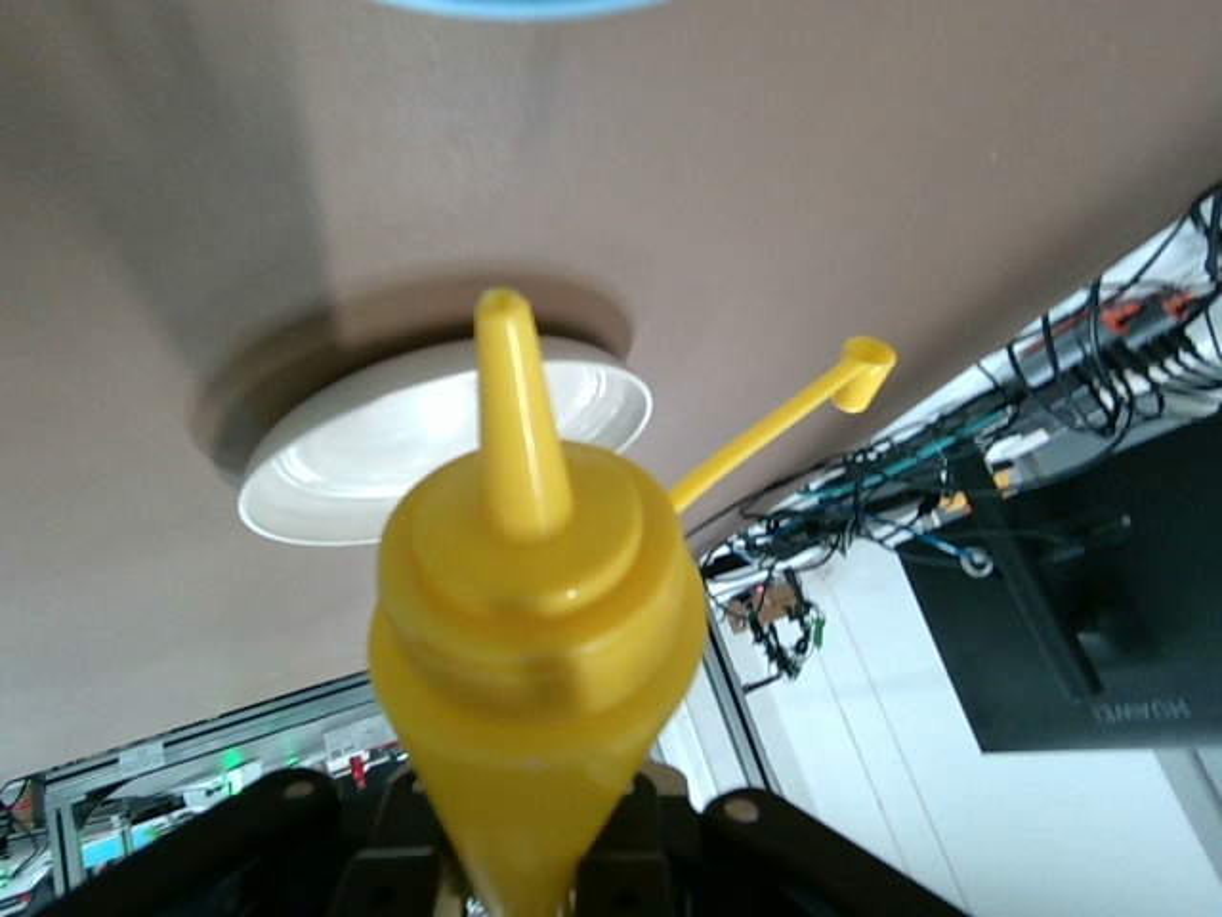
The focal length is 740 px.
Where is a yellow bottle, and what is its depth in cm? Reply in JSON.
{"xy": [537, 635], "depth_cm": 8.4}
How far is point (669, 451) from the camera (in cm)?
57.1
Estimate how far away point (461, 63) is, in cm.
18.4
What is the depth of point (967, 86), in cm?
26.4
